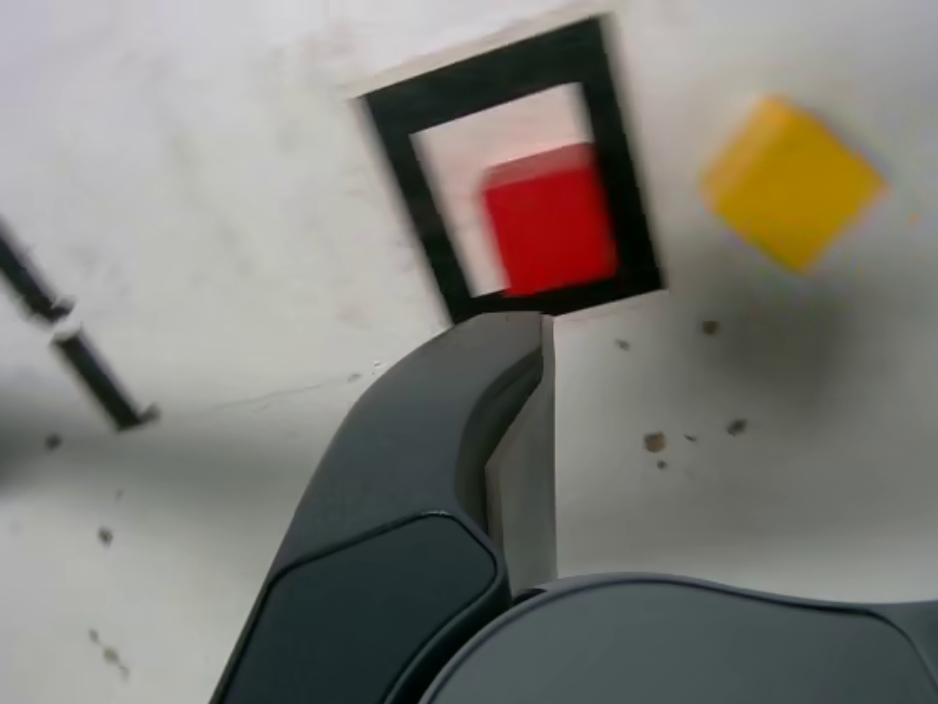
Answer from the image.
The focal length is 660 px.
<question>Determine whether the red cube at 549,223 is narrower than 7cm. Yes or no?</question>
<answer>Yes</answer>
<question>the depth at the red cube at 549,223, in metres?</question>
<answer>0.231m</answer>
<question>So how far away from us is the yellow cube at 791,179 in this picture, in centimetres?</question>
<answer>23.4cm</answer>
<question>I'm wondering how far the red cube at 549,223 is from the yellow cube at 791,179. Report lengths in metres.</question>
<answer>0.089m</answer>
